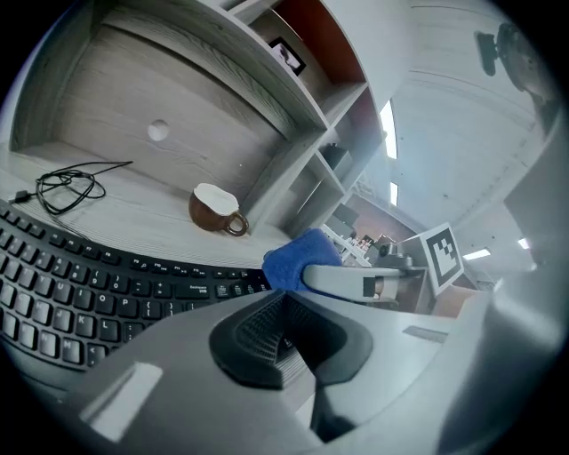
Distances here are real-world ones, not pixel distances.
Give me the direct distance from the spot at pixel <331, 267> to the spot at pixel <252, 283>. ~4.3 inches
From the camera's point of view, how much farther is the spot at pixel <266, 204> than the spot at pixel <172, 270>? ~9.3 inches
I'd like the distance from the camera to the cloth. ~6.0 inches
